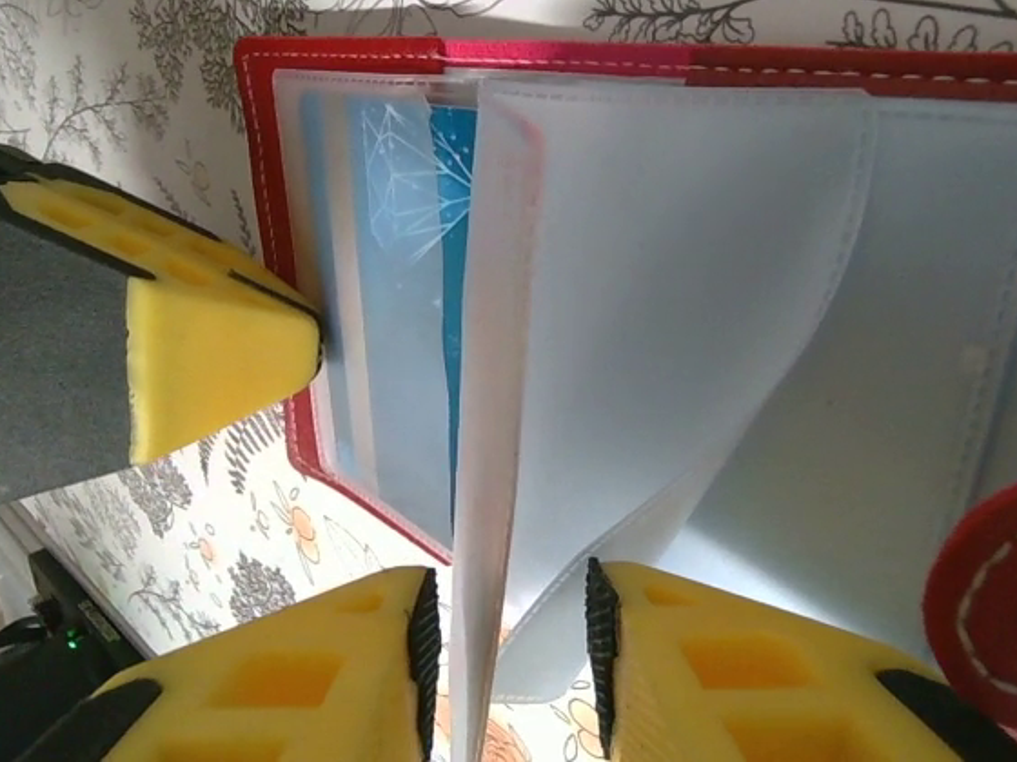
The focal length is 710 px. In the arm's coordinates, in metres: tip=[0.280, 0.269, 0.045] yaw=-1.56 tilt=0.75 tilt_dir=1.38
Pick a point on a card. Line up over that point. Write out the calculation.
Card: pixel (440, 236)
Where the gripper would land: (637, 503)
Offset right in the picture ≈ -0.040 m
Offset up in the picture ≈ 0.040 m
Picture right, in the arm's axes = (cos(yaw), sin(yaw)) = (cos(-1.56), sin(-1.56)) = (0.011, -1.000)
Picture up, in the arm's axes = (-sin(yaw), cos(yaw)) = (1.000, 0.011)
Move = offset right × picture right + offset up × picture up = -0.040 × (0.011, -1.000) + 0.040 × (1.000, 0.011) = (0.040, 0.040) m
Goal = tip + move = (0.280, 0.269) + (0.040, 0.040) = (0.320, 0.309) m
Length of the move = √(0.040² + 0.040²) = 0.057 m
Lined up to begin with (within 0.02 m)? 0.057 ≥ 0.02, so no
